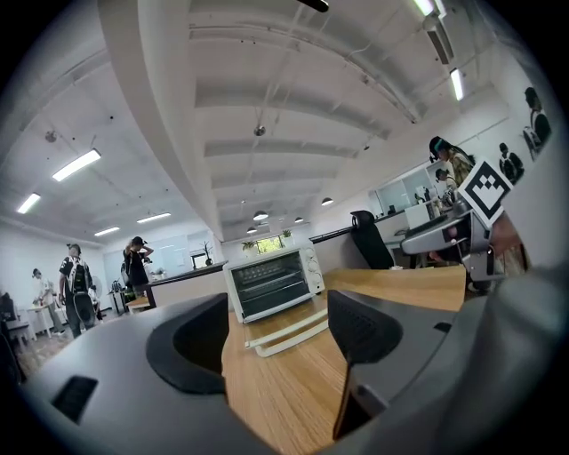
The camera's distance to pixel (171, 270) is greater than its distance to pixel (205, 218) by 0.71m.
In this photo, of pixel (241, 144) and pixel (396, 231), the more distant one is pixel (241, 144).
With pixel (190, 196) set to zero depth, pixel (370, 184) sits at 2.48m.
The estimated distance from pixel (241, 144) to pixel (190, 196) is 1.87m.
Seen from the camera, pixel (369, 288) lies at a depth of 0.48m.
